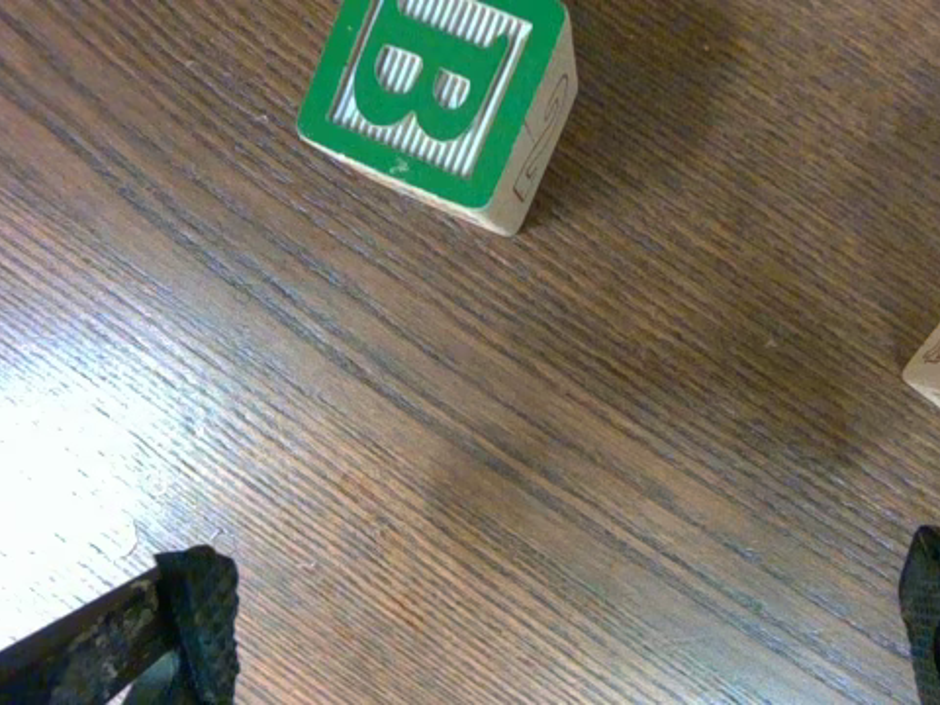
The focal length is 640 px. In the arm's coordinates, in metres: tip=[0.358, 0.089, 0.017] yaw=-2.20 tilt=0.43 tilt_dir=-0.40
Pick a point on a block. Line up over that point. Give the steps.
Block: at (445, 85)
Spot straight below the gripper: (560, 523)
Error right in the image ≈ -0.014 m
Error up in the image ≈ 0.072 m
Image right, in the arm's axes = (cos(yaw), sin(yaw)) = (cos(-2.20), sin(-2.20)) = (-0.589, -0.808)
Image up, in the arm's axes = (-sin(yaw), cos(yaw)) = (0.808, -0.589)
Move = error right · image right + error up · image up = -0.014 · (-0.589, -0.808) + 0.072 · (0.808, -0.589) = (0.066, -0.031) m
Goal = tip + move = (0.358, 0.089) + (0.066, -0.031) = (0.424, 0.058) m
Length of the move = √(0.066² + (-0.031)²) = 0.073 m
Lined up before moving (within 0.02 m)? 0.073 ≥ 0.02, so no
